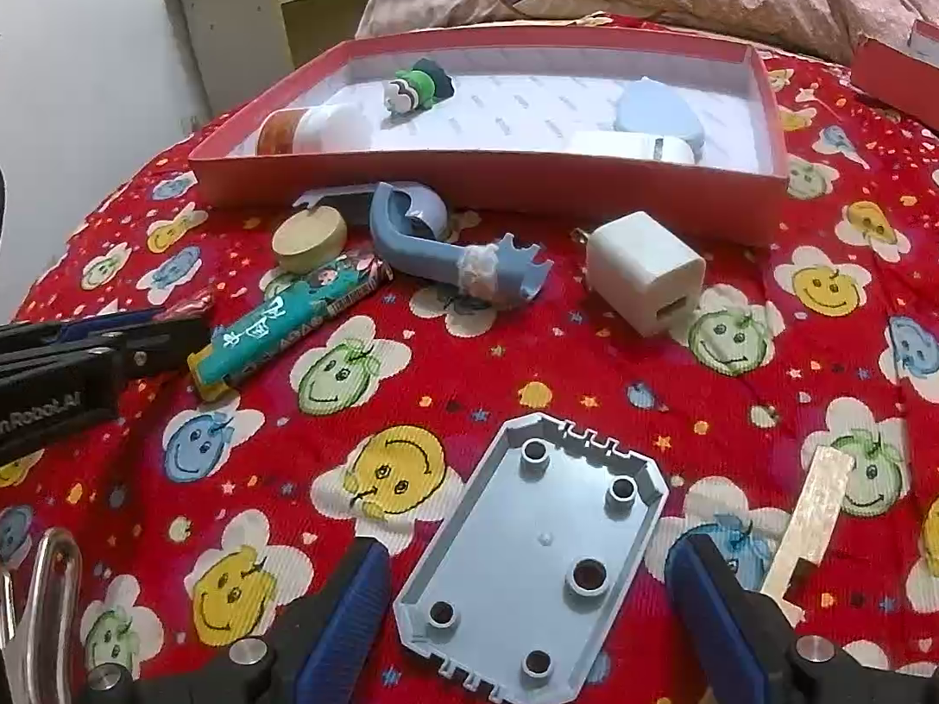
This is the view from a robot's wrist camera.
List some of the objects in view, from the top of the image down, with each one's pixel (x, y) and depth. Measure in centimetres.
- green toy figure: [425, 84]; 26.0 cm
- red open box: [466, 153]; 17.6 cm
- white power adapter: [651, 278]; 14.4 cm
- wooden stick: [806, 539]; 11.1 cm

